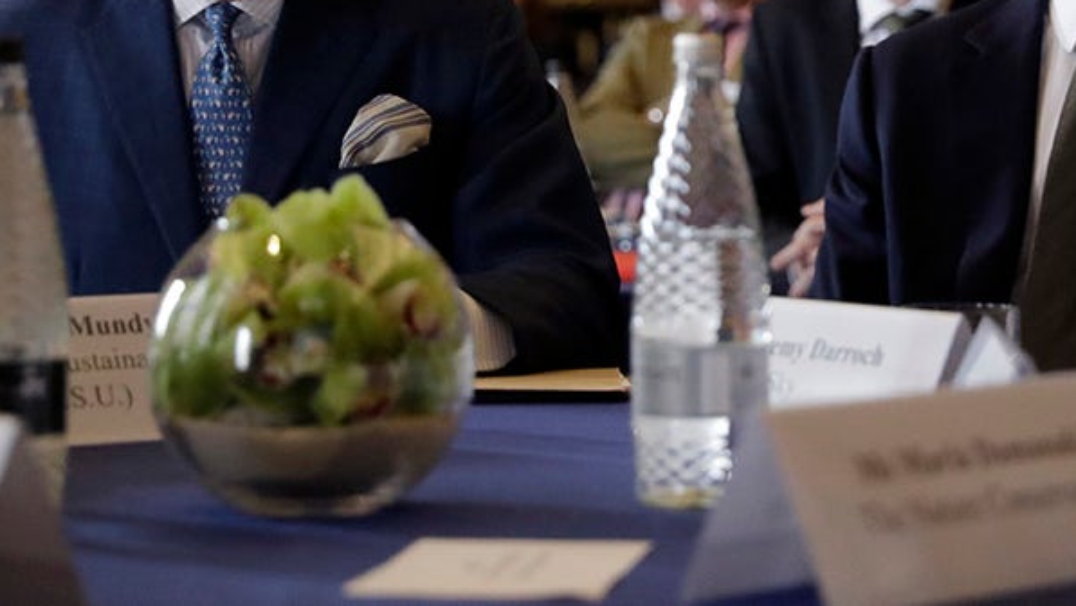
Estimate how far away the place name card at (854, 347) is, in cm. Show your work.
Opposite edges: (767, 350), (961, 348)
True size ≈ 13.5 cm
Size in the image = √((961 - 767)² + (350 - 348)²) = 194 px
Focal length ≈ 2640 px
Depth = focal length · true size / size in the image = 2640 · 13.5 / 194 = 183.7 cm
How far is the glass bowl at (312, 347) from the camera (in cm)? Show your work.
Opposite edges: (342, 178), (342, 519)
True size ≈ 21.1 cm
Size in the image = 519 - 178 = 341 px
Depth = focal length · true size / size in the image = 2640 · 21.1 / 341 = 163.4 cm
